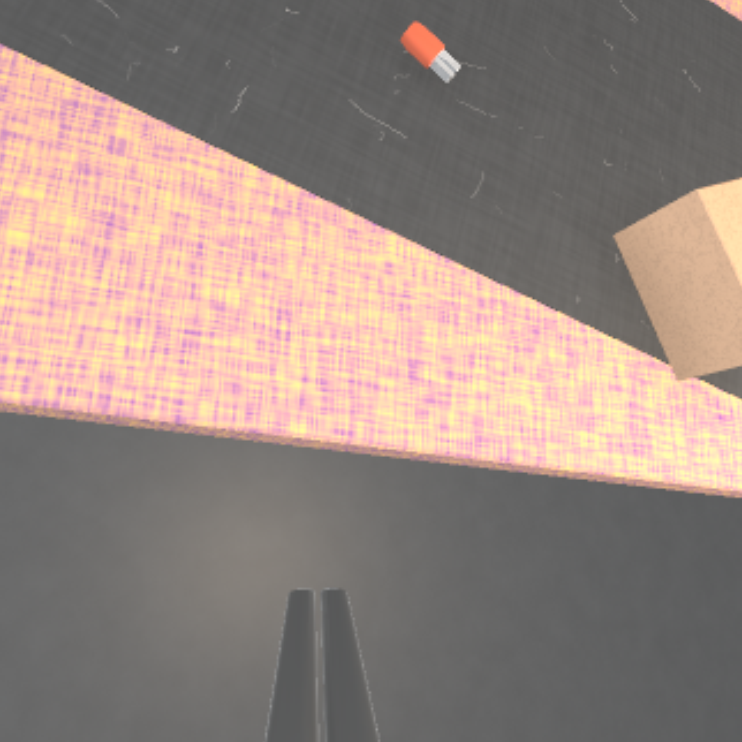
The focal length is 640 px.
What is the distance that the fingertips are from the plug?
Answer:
Approx. 36.5 centimetres.
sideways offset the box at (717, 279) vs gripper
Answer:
Right 23.3 centimetres.
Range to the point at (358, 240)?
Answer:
Approx. 35.4 centimetres.
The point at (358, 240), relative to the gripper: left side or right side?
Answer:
Right.
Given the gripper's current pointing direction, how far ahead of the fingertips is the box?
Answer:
Approx. 25.4 centimetres.
